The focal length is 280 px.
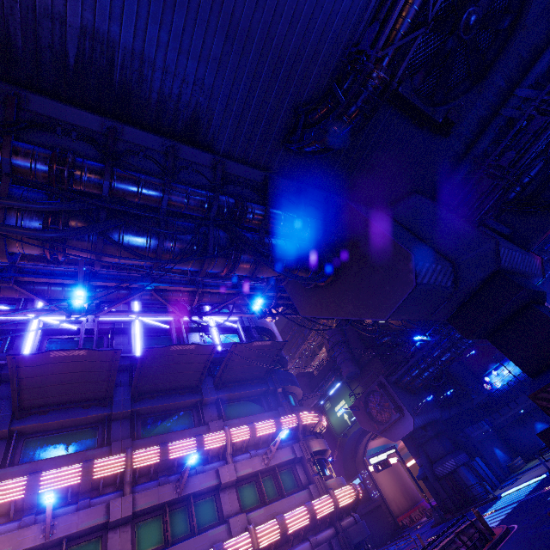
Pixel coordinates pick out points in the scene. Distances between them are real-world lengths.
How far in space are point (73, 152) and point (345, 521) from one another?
70.6ft

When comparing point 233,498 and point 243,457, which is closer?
point 233,498

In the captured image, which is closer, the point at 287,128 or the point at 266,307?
the point at 287,128

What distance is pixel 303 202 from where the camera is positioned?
10828 millimetres

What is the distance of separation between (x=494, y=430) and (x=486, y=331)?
34181 millimetres

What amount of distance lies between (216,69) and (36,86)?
177 inches

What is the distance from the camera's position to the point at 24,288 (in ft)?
35.9

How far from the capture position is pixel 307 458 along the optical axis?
55.8ft

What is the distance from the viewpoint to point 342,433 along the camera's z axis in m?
43.0

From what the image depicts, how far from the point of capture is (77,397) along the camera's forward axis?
14250 mm

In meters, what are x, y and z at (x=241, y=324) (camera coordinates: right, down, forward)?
(-2.93, 4.38, 24.39)

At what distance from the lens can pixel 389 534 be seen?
126 ft

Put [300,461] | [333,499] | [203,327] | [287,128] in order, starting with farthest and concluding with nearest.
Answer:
1. [203,327]
2. [300,461]
3. [333,499]
4. [287,128]

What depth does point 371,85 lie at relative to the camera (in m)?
7.19

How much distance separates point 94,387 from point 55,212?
36.5ft

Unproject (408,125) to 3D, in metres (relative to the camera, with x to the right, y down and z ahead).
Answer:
(5.55, -6.19, 11.42)

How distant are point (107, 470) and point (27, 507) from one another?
2853mm

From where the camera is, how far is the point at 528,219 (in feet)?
43.8

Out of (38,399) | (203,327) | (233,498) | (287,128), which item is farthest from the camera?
(203,327)

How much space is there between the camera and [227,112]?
8594 millimetres

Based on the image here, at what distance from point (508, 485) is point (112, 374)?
34.8m

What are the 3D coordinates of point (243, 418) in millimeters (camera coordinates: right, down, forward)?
(-2016, 9195, 17672)

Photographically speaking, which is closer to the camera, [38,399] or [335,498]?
[38,399]
